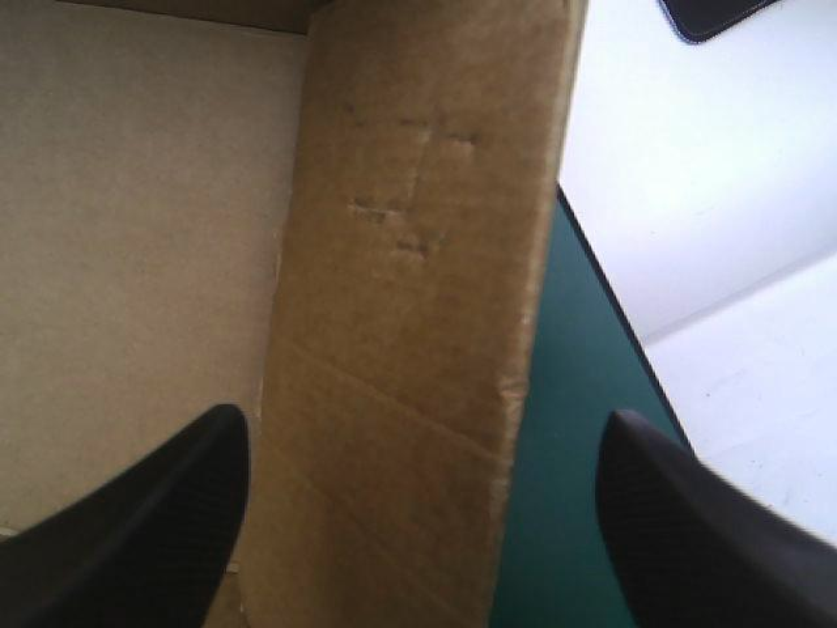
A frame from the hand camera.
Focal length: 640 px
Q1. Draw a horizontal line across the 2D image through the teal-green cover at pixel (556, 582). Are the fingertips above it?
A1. Yes.

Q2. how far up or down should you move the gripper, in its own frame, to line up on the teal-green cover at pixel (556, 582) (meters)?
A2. 0.103 metres down.

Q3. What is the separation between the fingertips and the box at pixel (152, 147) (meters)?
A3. Around 0.152 metres.

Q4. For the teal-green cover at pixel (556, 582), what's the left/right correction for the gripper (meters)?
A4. 0.047 metres right.

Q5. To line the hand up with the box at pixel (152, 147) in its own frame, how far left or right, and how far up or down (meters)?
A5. 0.090 metres left; 0.039 metres up.

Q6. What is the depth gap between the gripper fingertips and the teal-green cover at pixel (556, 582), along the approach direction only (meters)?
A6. Around 0.071 metres.

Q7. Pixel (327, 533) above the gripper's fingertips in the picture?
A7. No.

